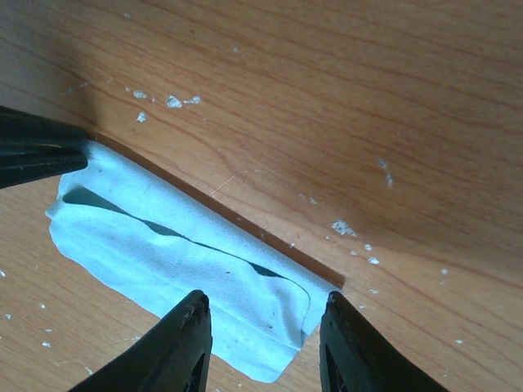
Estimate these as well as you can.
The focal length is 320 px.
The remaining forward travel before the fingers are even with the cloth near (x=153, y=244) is 4.7 centimetres.
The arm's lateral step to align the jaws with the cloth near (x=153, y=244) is 5.1 centimetres to the left.
